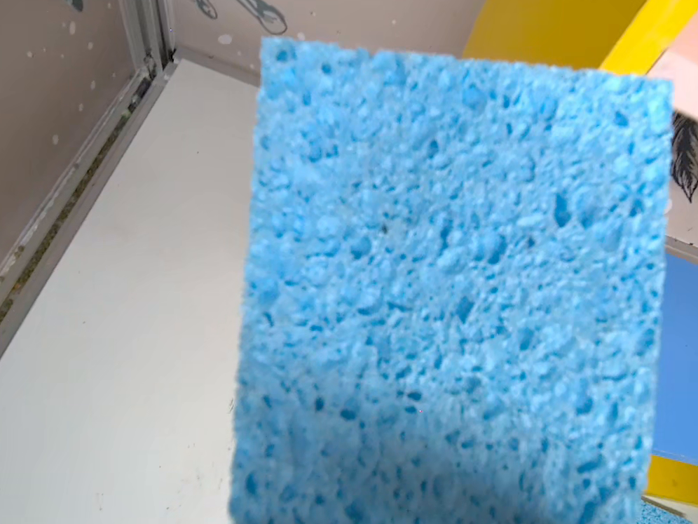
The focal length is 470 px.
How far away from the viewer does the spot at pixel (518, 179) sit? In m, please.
Roughly 0.078 m.
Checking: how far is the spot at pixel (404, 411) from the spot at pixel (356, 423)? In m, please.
0.008 m or so.
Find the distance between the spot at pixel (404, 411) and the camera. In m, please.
The depth is 0.078 m.
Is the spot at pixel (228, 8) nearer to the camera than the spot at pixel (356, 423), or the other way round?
The spot at pixel (356, 423), it seems.
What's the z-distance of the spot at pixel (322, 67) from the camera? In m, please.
About 0.084 m.
